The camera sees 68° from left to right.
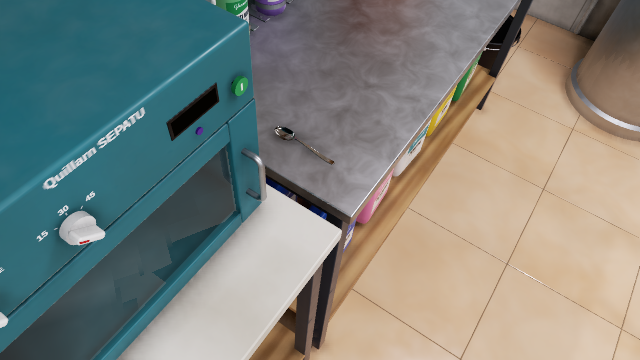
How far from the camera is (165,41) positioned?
50.9cm

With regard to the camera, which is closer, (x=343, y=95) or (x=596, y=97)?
(x=343, y=95)

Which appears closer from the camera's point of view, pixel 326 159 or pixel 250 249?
pixel 250 249

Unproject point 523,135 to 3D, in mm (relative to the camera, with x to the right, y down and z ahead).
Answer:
(915, -200, 2150)

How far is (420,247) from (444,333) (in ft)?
1.060

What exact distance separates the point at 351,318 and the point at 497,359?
488mm

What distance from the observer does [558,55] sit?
2503mm

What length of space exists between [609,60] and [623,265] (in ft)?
2.893

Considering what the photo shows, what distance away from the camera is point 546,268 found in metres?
1.761

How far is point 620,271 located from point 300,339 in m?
1.279

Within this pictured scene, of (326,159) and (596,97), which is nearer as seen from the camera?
(326,159)

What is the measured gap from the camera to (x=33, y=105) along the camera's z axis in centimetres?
44.5

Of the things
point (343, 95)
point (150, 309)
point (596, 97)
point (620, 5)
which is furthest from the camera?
point (596, 97)

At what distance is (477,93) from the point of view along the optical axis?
2002 millimetres

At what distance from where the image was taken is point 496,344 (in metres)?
1.583

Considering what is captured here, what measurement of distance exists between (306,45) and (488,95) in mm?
1334

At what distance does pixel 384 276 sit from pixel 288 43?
0.939 metres

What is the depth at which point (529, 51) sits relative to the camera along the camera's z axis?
8.230ft

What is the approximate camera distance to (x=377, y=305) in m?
1.641

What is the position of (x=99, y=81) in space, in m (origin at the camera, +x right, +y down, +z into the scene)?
(-0.216, -0.096, 0.468)

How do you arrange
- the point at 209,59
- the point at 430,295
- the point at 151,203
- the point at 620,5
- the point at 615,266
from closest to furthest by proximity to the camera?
the point at 209,59 → the point at 151,203 → the point at 430,295 → the point at 615,266 → the point at 620,5

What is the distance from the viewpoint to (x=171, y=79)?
47.8 centimetres

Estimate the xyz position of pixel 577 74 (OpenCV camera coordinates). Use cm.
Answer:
(123.5, -50.6, 229.5)
